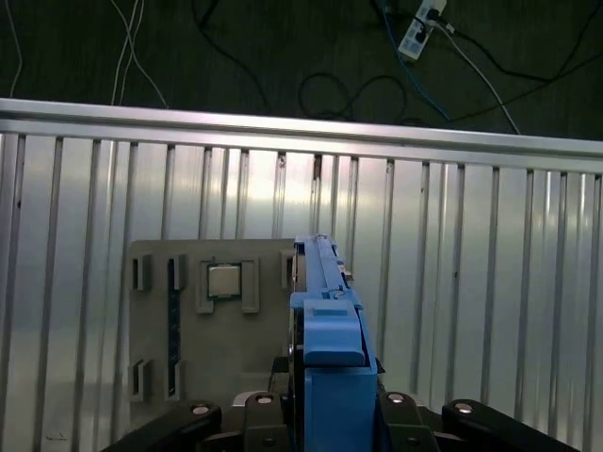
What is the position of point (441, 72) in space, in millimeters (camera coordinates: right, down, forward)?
(490, -545, 1279)

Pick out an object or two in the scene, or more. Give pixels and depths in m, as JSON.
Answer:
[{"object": "small square chip", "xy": [223, 279], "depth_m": 0.383}, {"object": "disk", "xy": [329, 330], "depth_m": 0.113}]

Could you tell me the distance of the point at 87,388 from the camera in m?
0.393

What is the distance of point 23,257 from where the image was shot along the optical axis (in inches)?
15.54

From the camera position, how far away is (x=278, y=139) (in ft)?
1.338

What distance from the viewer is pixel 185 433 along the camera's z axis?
0.098 metres

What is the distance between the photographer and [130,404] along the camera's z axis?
0.382m

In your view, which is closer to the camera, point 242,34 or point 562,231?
point 562,231

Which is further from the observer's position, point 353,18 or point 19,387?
point 353,18

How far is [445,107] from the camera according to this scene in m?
1.280

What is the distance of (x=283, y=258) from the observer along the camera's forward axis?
0.383 m

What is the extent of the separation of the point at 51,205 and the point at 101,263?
0.271ft

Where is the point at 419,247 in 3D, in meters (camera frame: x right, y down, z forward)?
(0.134, 0.019, 0.415)

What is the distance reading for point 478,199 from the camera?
415 mm

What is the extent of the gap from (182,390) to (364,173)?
29.7cm

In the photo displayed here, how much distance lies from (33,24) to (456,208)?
1510mm

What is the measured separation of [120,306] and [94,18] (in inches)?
49.96

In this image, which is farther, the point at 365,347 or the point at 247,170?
the point at 247,170
